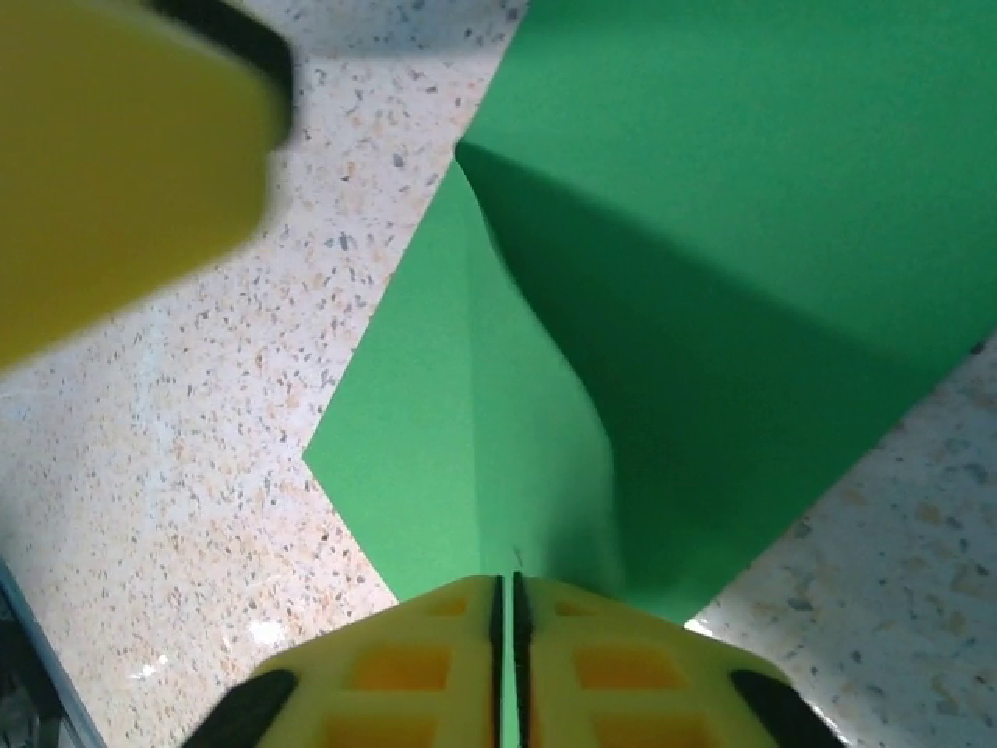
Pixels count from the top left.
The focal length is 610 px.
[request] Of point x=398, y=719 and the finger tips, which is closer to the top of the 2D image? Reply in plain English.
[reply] The finger tips are closer to the top edge than point x=398, y=719.
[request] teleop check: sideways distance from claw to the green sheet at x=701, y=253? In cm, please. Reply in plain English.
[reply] That's 3.2 cm right.
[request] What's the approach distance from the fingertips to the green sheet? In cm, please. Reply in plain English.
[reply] Roughly 3.2 cm ahead of the tips.
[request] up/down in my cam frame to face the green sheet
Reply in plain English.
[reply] Camera frame says up.
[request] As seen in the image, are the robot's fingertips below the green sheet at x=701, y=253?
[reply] Yes.
